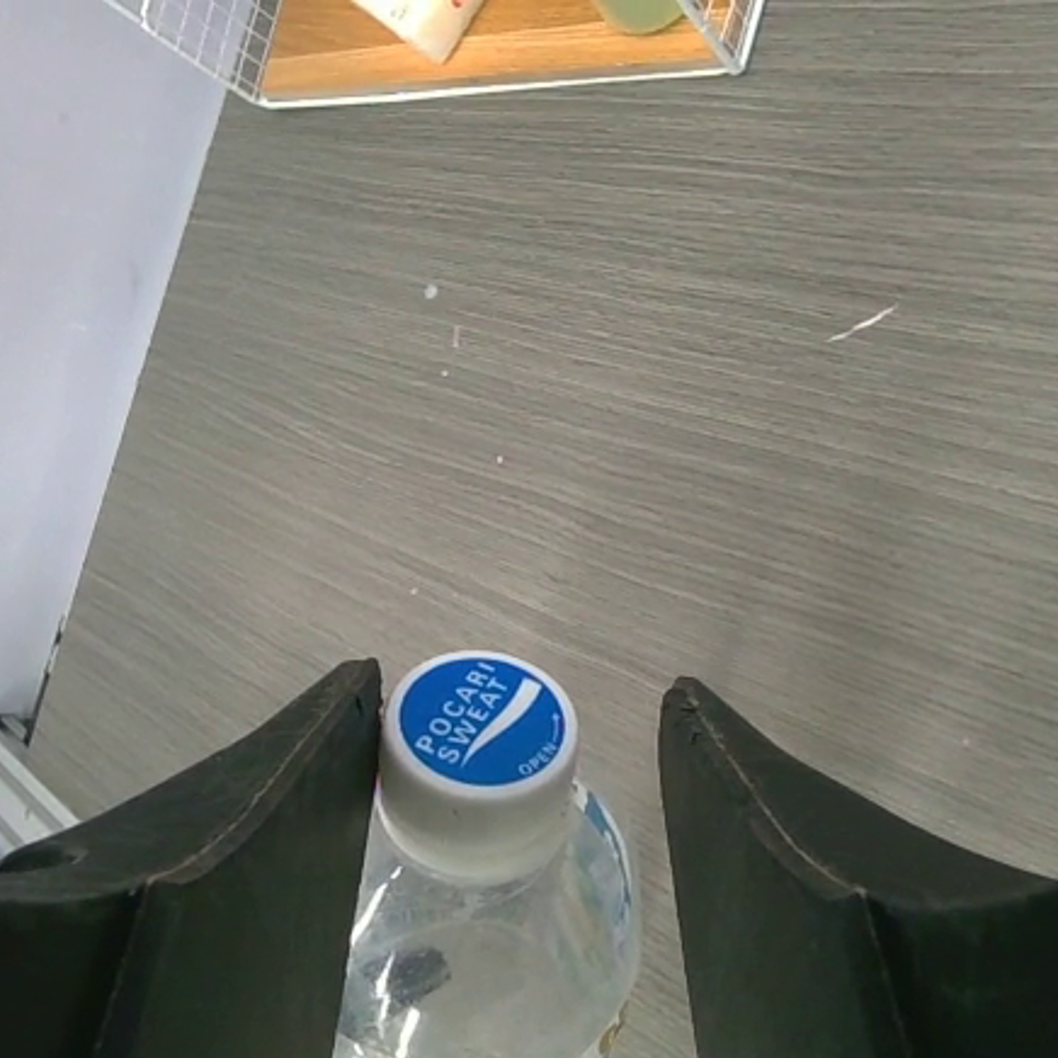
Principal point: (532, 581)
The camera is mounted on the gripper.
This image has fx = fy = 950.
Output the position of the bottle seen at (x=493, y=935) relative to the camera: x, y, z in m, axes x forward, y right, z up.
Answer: (0.146, -0.006, -0.055)
